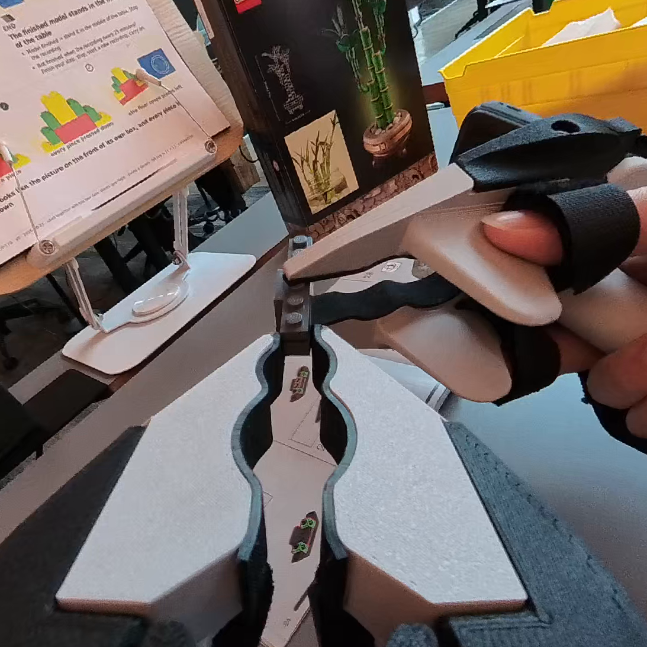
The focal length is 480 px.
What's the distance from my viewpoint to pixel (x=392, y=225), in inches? 5.9
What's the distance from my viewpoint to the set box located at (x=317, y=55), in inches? 19.7
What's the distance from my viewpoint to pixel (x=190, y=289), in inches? 22.8
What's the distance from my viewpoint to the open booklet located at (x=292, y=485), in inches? 11.2
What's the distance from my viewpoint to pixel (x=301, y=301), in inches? 5.6
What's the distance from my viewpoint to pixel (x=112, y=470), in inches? 3.2
